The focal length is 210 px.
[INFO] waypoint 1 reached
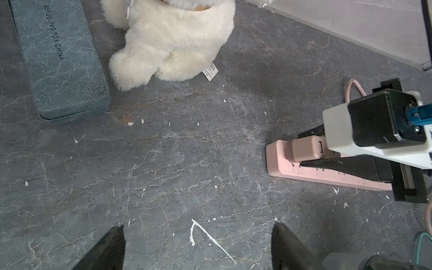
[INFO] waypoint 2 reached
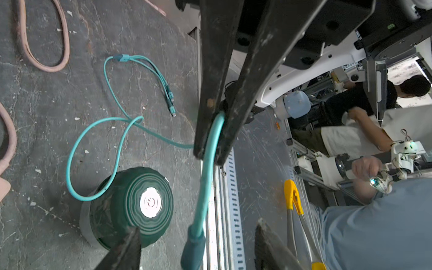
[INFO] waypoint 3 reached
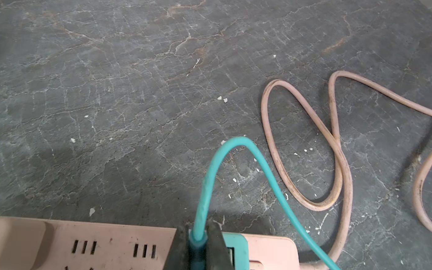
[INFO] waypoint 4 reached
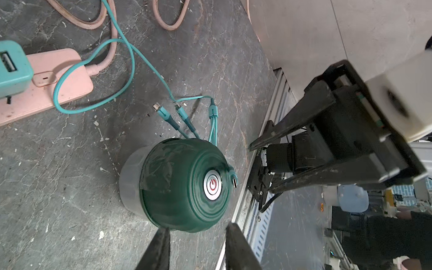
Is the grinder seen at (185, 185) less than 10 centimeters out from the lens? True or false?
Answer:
False.
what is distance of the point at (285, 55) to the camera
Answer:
66.1 centimeters.
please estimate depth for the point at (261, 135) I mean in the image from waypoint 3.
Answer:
23.8 centimeters.
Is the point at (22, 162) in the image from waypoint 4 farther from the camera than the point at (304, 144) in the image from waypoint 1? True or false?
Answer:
False.
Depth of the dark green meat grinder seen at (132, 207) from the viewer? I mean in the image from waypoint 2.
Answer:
20.9 centimeters.
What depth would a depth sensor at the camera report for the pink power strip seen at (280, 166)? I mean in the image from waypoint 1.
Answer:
28.4 centimeters.
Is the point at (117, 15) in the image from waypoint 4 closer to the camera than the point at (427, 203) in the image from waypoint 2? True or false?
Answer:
True.
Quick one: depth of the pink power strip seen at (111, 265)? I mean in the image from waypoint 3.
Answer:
14.0 centimeters.
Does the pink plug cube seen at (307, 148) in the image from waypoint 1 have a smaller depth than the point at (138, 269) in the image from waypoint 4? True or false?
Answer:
False.
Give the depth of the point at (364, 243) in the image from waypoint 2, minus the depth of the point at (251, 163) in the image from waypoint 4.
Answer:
35.5 centimeters.
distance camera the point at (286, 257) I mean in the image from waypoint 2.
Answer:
7.3 centimeters.
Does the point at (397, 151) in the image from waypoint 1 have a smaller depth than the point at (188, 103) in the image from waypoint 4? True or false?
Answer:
True.
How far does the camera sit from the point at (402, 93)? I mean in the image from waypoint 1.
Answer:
17.6 centimeters.
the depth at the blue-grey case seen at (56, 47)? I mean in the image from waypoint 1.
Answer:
19.3 centimeters.
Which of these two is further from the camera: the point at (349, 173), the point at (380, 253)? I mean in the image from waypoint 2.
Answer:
The point at (349, 173).
